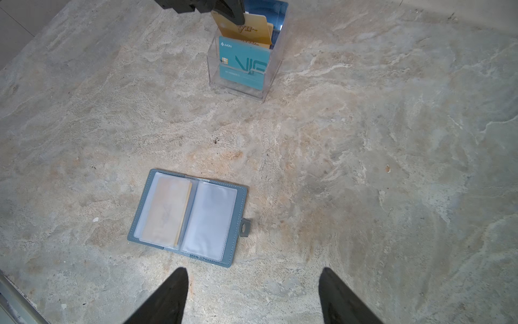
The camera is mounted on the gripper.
The gold card at (252, 23) sits 32 cm from the gripper's fingertips.
